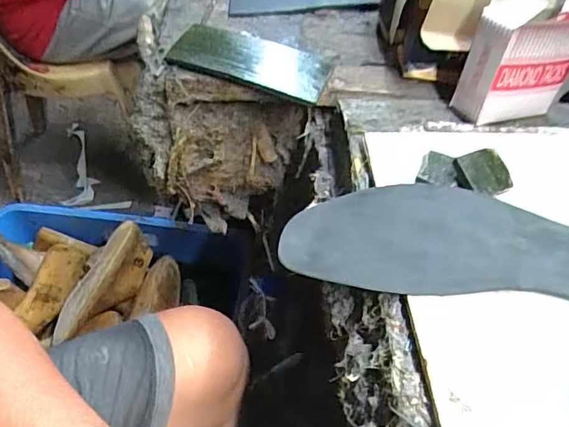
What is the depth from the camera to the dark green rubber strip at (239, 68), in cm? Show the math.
Edges: (178, 39), (328, 84)
Actual span across the line of sight ≈ 14.5 cm
Apparent span = √((328 − 178)² + (84 − 39)²) = 157 px
Focal length ≈ 490 px
Distance from the camera = focal length × actual span ÷ apparent span = 490 × 14.5 ÷ 157 = 45.3 cm
